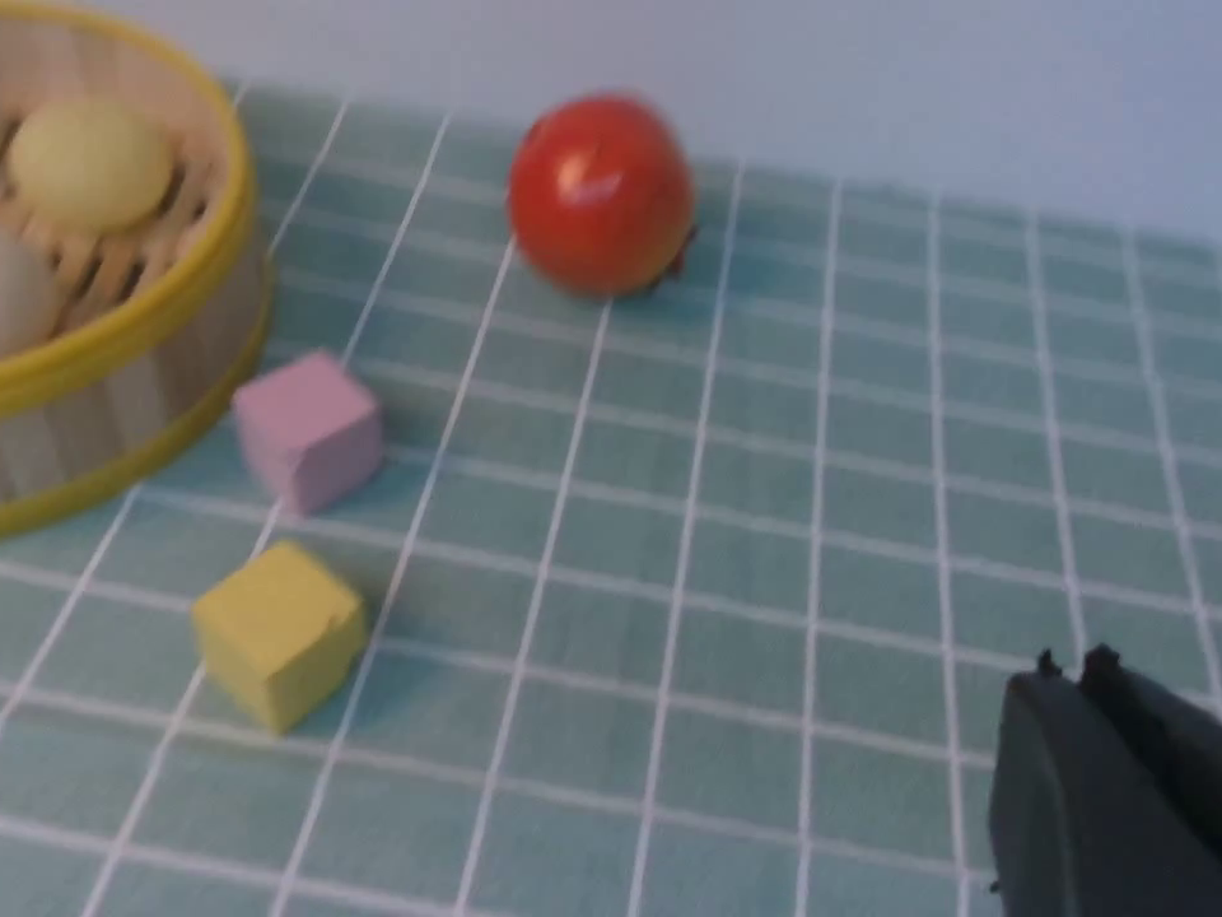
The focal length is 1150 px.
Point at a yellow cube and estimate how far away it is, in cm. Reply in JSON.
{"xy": [279, 615], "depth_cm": 34.2}
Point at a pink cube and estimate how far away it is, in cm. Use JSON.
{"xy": [307, 412], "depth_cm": 39.6}
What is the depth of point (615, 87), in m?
0.561
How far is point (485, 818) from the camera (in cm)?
34.6
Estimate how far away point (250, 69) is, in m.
0.581
